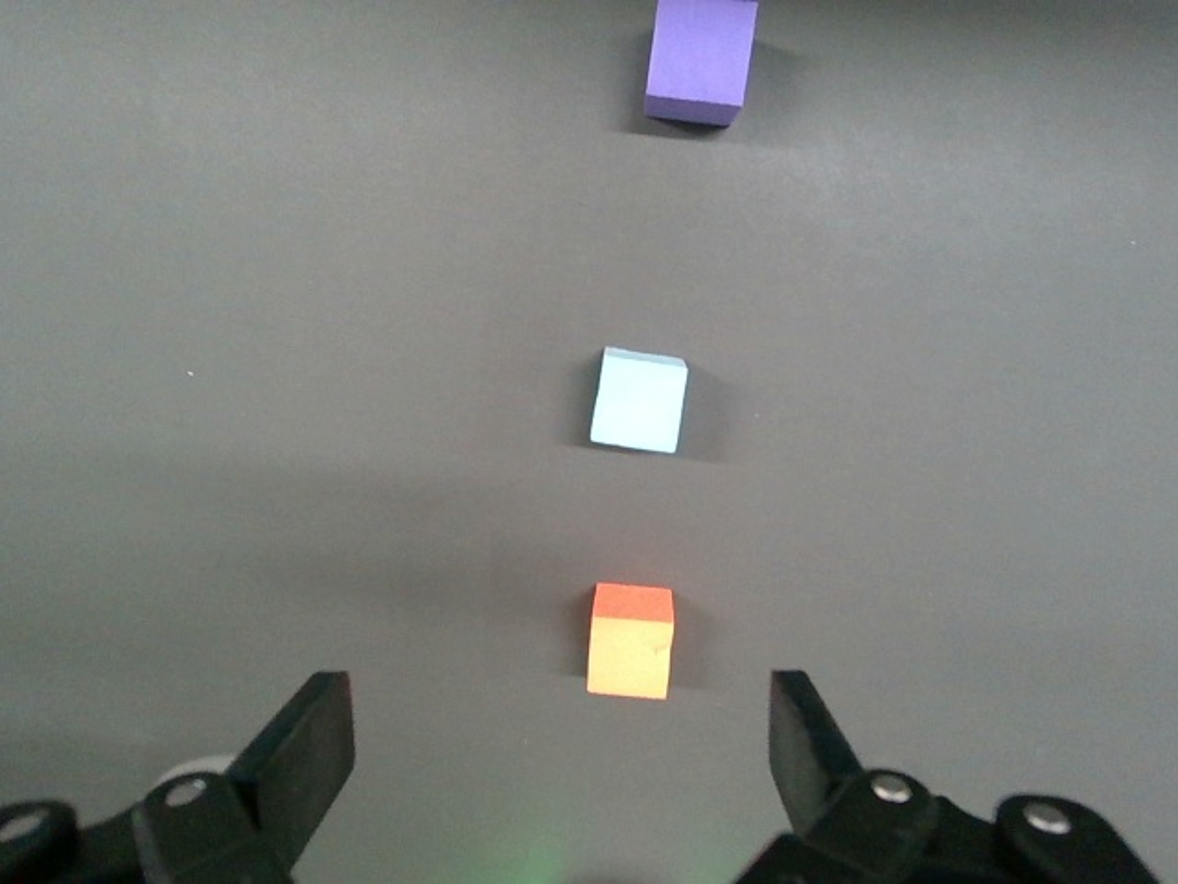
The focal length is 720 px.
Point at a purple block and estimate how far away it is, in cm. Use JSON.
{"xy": [702, 50], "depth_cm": 44.1}
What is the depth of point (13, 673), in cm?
63.0
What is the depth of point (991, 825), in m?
0.103
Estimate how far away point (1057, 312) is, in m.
0.510
